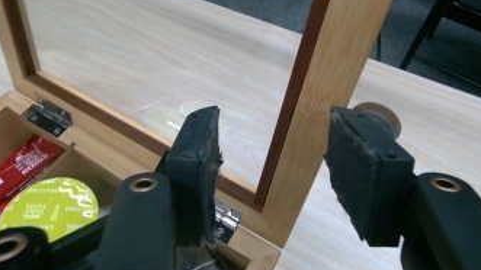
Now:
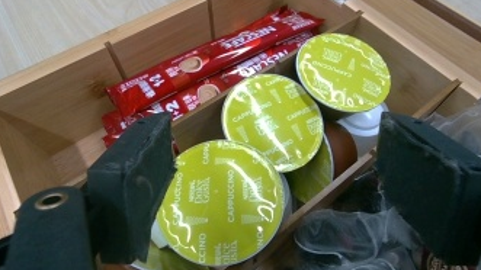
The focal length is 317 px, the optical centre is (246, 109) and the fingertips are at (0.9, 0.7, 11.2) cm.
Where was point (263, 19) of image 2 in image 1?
[9, 160]
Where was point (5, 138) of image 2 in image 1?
out of view
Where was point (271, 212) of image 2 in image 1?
out of view
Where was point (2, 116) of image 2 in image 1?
out of view
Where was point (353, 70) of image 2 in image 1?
[56, 219]
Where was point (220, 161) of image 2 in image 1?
out of view
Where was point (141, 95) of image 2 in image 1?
out of view
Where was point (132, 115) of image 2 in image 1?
out of view
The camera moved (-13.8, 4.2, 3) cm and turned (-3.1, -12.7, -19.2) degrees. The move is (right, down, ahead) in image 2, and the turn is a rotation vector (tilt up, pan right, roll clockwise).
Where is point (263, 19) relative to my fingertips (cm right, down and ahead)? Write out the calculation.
Match in image 1: (9, 160)
Lens distortion: small
With the camera's turn undone = (9, 160) rotated by (3.1, 12.7, 19.2) degrees = (103, 78)
Shift in x = 103 - 263 = -160 px
Pixels from centre = 103 - 246 = -143 px
Depth = (focal length * move right - pixels from centre * move ahead) / shift = (317 * (-13.8) - (-143) * 3) / (-160) = (-4374.6 - (-429)) / (-160) = -3945.6 / (-160) = 24.7 cm
Right of the camera = (x - centre x) * depth / focal length = (263 - 246) * 24.7 / 317 = 1.3 cm
Down from the camera = (y - centre y) * depth / focal length = (19 - 109) * 24.7 / 317 = -7.0 cm
Offset = (right, down, depth) - fingertips = (1.3, -7.0, 24.7) - (0.9, 0.7, 11.2) = (0.4, -7.7, 13.5) cm
Between the fingers? no
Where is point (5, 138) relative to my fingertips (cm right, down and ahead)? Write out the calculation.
Match in image 1: out of view, so can't triangulate
Depth: about 15.7 cm
Right of the camera: about -12.1 cm
Down from the camera: about 1.4 cm
Offset = (right, down, depth) - fingertips = (-12.1, 1.4, 15.7) - (0.9, 0.7, 11.2) = (-13.0, 0.7, 4.5) cm
Between the fingers? no
